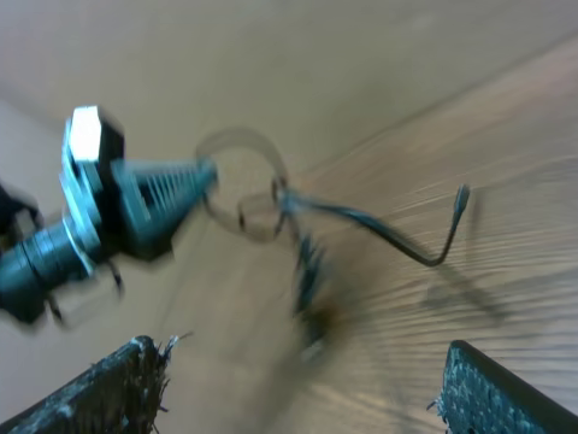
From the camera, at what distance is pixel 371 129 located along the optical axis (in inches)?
23.95

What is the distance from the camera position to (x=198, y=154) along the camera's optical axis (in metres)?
0.873

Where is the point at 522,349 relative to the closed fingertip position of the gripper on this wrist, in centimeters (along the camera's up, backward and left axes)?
(-6.5, -18.9, -17.1)

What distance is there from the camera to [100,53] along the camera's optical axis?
68.3cm

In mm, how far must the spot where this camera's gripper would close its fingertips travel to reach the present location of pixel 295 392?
421

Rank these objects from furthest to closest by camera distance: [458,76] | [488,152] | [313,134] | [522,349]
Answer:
1. [313,134]
2. [458,76]
3. [488,152]
4. [522,349]

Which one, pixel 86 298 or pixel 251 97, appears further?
pixel 86 298

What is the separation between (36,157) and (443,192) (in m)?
0.979

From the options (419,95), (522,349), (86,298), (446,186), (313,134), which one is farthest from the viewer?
(86,298)

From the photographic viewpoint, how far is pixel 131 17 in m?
0.581

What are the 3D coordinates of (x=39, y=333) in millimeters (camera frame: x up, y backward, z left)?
(-266, -920, 571)

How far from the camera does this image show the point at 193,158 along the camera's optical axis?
2.949ft

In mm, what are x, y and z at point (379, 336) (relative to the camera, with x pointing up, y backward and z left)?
(-125, -405, -96)

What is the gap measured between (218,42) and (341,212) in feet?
0.998

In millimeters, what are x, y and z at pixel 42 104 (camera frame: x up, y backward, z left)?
(262, -931, 571)

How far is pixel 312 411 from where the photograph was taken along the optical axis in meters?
0.436

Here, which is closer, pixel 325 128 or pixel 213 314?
pixel 325 128

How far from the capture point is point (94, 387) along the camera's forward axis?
69mm

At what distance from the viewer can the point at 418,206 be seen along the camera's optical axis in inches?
17.88

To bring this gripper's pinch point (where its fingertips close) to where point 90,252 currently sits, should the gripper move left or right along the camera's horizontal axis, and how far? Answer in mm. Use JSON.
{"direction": "left", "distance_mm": 158}

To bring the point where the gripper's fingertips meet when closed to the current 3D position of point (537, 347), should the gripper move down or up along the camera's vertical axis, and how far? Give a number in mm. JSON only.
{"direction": "down", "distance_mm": 61}

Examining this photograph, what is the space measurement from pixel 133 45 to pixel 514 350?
26.07 inches

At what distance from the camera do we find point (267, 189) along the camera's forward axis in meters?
0.895

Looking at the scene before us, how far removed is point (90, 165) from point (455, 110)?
1.359 feet

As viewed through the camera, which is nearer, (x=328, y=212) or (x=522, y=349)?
(x=522, y=349)

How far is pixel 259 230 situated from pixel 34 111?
0.677m

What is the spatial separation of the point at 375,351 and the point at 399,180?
224mm
